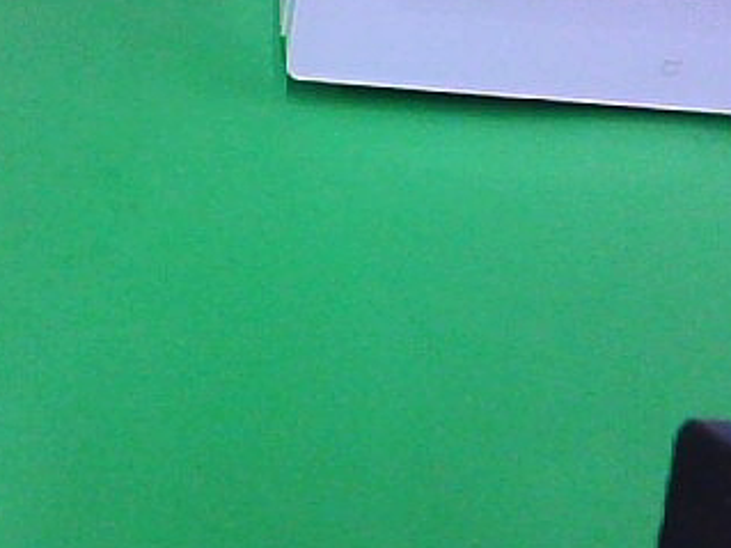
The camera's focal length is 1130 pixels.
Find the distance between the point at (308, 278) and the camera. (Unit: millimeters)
Approximately 445mm.

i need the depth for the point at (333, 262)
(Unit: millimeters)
Approximately 451mm.

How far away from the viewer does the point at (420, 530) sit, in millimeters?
Approximately 386mm.

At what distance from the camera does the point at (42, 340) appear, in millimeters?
Approximately 411mm.

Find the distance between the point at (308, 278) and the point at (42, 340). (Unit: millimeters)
Approximately 105mm.

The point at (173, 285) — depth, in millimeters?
Approximately 434mm.

